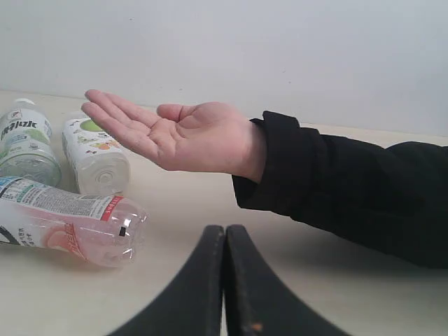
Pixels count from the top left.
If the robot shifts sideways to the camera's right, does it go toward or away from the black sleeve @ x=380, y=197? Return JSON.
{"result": "toward"}
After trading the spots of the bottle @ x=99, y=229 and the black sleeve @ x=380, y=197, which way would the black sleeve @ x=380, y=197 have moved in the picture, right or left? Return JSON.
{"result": "left"}
